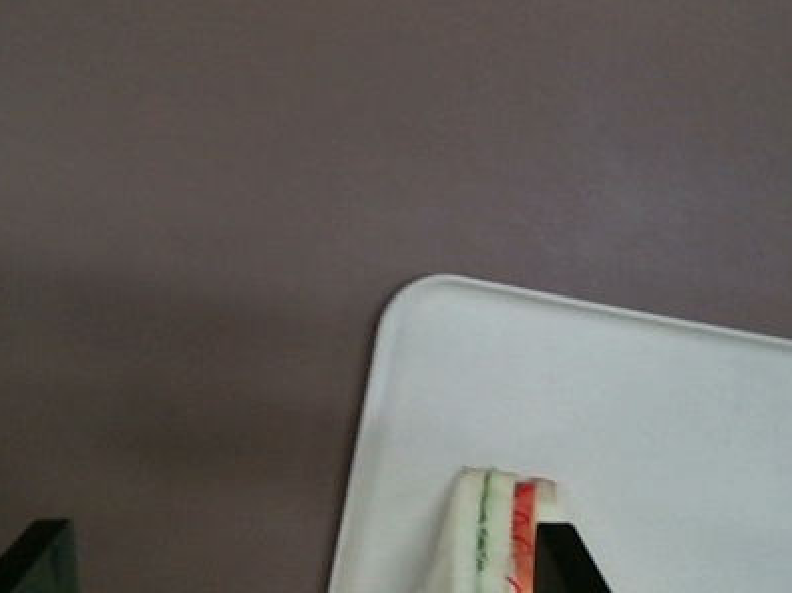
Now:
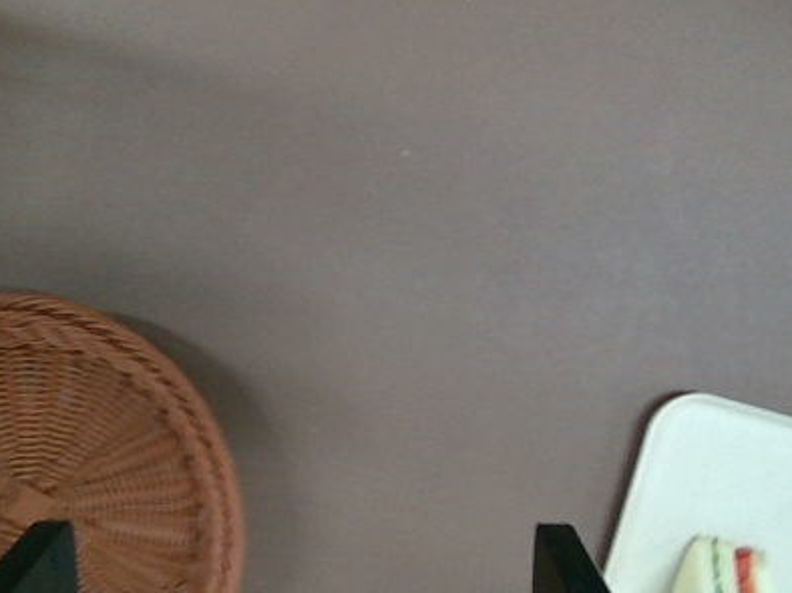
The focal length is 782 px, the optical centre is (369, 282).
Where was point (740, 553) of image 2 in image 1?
[522, 487]
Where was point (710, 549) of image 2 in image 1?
[481, 485]
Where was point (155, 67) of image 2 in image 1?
out of view
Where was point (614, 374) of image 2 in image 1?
[335, 260]
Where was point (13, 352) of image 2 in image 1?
out of view
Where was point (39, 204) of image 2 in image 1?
out of view
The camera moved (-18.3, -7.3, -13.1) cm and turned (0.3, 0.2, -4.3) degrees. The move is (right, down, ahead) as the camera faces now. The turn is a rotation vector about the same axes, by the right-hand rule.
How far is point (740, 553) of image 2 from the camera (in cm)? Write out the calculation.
In image 1: (522, 487)
Lens distortion: small
With the camera's turn undone = (522, 487) rotated by (-0.3, -0.2, 4.3) degrees = (503, 502)
Parallax in x = 503 - 740 = -237 px
Pixels from centre = 503 - 369 = 134 px
Depth = (focal length · move right - pixels from centre · move ahead) / parallax = (782 · (-18.3) - 134 · (-13.1)) / (-237) = (-14310.6 - (-1755.4)) / (-237) = -12555.2 / (-237) = 53.0 cm
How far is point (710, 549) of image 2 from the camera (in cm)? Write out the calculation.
In image 1: (481, 485)
Lens distortion: small
With the camera's turn undone = (481, 485) rotated by (-0.3, -0.2, 4.3) degrees = (463, 497)
Parallax in x = 463 - 710 = -247 px
Pixels from centre = 463 - 369 = 94 px
Depth = (focal length · move right - pixels from centre · move ahead) / parallax = (782 · (-18.3) - 94 · (-13.1)) / (-247) = (-14310.6 - (-1231.4)) / (-247) = -13079.2 / (-247) = 53.0 cm
